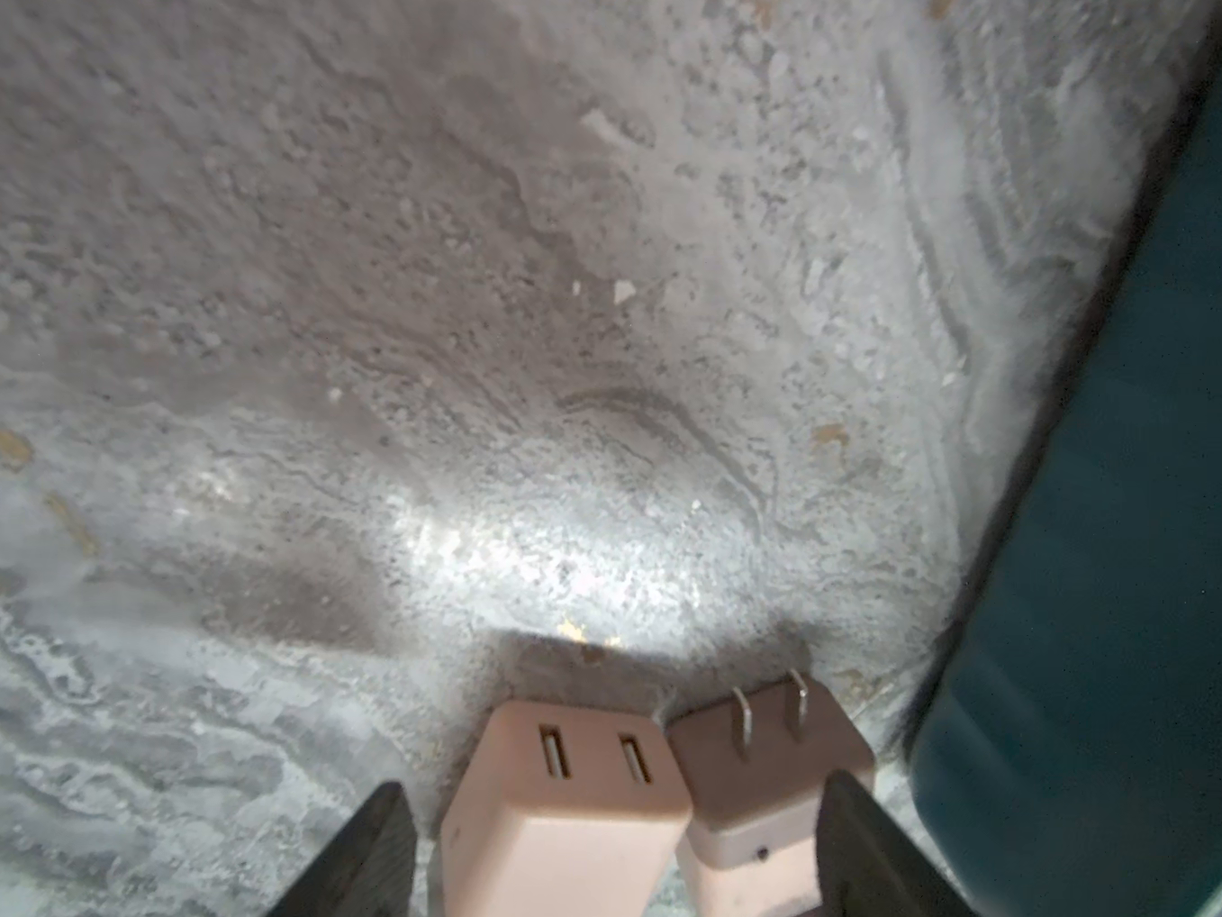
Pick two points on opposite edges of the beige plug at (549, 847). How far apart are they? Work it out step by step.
True size ≈ 4.4 cm
Edge pixels: (440, 835), (668, 861)
Size in pixels = √((668 - 440)² + (861 - 835)²) = 229 px
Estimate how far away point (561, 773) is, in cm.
11.2
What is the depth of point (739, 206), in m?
0.095
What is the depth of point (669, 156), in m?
0.088
